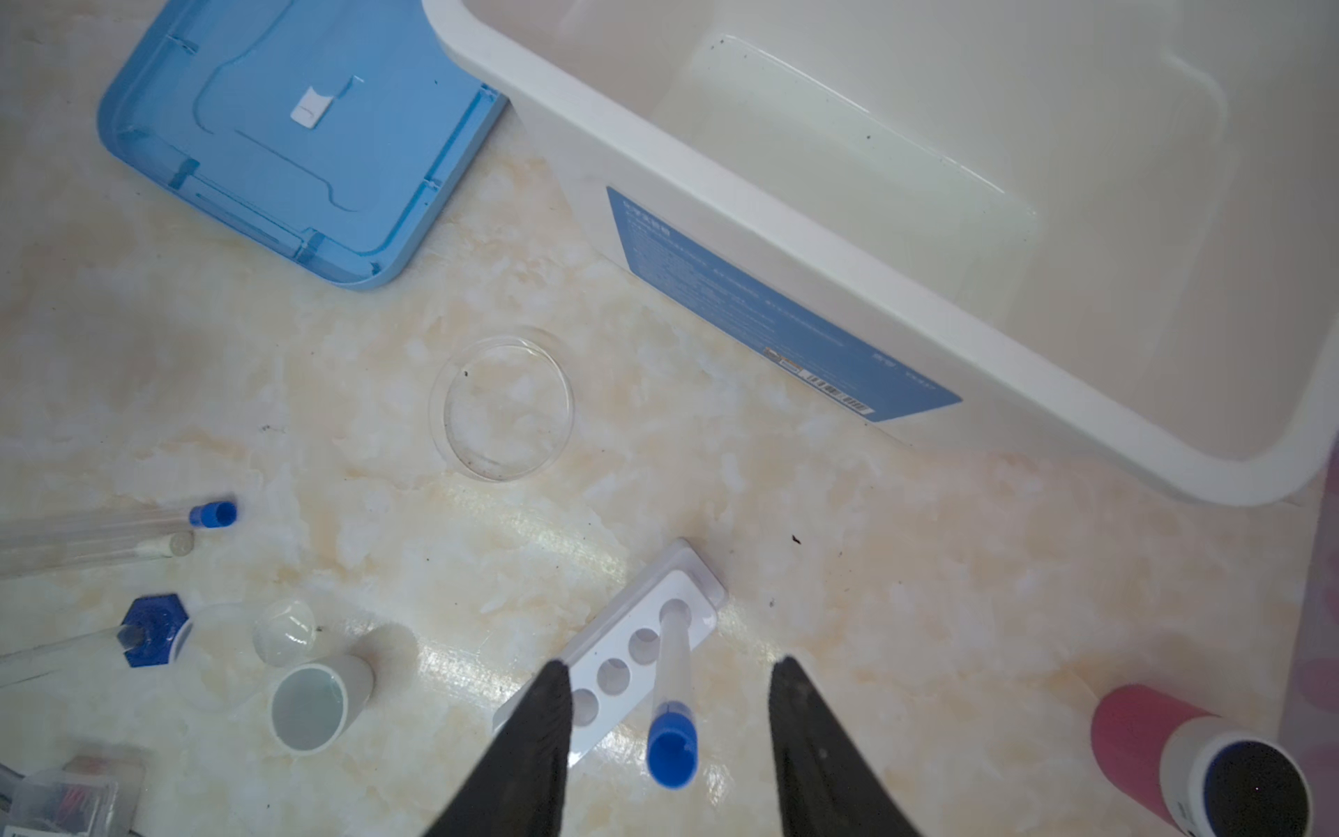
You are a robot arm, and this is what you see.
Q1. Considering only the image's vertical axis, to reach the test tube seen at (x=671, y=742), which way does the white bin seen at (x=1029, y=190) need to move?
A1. Down

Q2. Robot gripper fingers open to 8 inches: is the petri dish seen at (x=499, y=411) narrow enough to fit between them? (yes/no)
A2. Yes

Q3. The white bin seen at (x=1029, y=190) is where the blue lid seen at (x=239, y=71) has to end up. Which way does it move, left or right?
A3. Right

